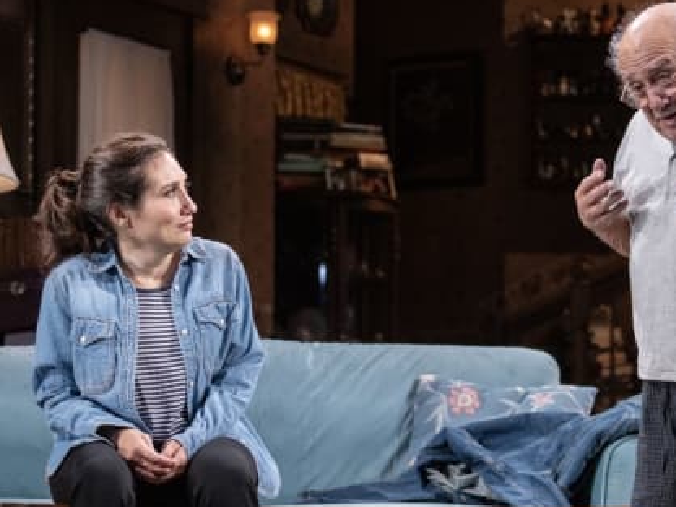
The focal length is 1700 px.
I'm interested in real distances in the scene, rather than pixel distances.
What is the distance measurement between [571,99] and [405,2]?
1.53 m

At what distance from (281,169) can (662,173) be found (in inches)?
325

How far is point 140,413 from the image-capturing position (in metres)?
3.41

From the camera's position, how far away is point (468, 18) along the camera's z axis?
497 inches

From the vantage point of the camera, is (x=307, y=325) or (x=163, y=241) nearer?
(x=163, y=241)

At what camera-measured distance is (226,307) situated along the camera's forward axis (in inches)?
139

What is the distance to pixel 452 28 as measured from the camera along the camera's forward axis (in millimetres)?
12676

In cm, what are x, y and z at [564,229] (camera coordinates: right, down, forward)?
(165, -17, 1237)

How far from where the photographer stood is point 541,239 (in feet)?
40.5

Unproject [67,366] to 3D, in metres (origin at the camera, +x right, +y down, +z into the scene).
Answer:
(-0.55, 0.23, 3.46)

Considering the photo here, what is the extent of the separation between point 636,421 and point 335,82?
8389 millimetres

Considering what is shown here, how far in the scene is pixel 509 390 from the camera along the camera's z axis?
4925 mm

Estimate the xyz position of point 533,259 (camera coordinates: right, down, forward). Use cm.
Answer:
(142, 4, 1232)

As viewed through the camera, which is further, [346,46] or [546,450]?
[346,46]

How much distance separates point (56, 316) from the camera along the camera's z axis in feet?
11.3

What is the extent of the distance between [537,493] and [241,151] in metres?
6.27

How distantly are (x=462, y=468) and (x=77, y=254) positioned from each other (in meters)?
1.48

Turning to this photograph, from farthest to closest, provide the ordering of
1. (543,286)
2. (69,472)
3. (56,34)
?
(543,286)
(56,34)
(69,472)

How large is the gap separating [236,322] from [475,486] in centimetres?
122

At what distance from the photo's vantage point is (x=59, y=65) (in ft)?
28.8

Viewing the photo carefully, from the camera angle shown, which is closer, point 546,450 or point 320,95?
point 546,450

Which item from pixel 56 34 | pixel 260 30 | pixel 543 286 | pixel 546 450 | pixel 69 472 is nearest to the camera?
pixel 69 472

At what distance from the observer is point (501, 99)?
41.0 ft
